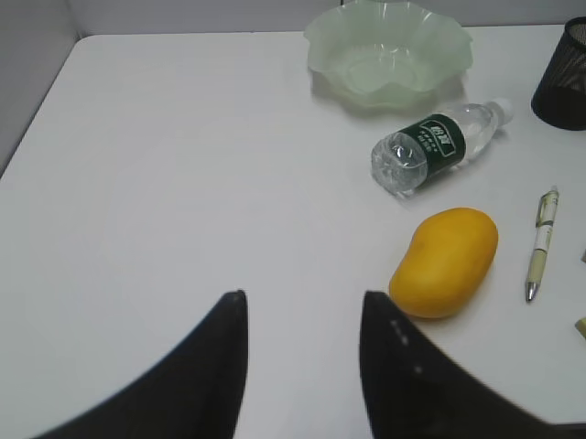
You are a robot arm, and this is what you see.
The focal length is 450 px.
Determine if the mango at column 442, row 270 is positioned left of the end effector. No.
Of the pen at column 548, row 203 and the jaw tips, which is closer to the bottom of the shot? The jaw tips are nearer the bottom of the shot than the pen at column 548, row 203.
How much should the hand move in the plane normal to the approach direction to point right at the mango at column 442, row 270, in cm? The gripper should go 10.9 centimetres right and 9.5 centimetres down.
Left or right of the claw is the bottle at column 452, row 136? From what I can see, right.
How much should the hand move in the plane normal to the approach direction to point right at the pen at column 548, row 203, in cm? The sideways and vertical offset from the gripper's axis to the pen at column 548, row 203 is 24.1 centimetres right and 8.2 centimetres down.
